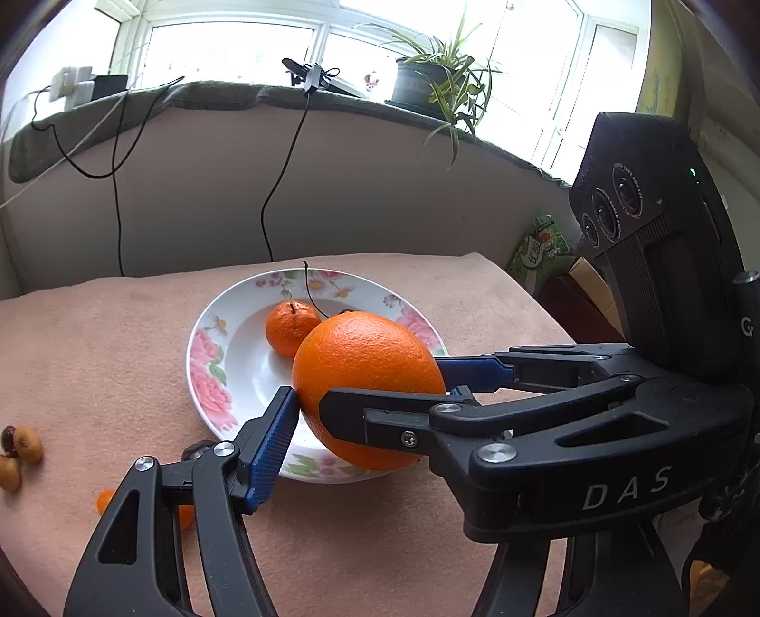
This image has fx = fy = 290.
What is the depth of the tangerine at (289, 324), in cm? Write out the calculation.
Real size: about 3.8 cm
Endpoints: (272, 347), (305, 303)
Size in the image = sqrt((305 - 272)^2 + (347 - 303)^2) = 55 px
Depth = focal length * real size / size in the image = 290 * 3.8 / 55 = 20.0 cm
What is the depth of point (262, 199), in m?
0.368
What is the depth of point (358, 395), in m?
0.089
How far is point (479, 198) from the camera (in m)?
0.570
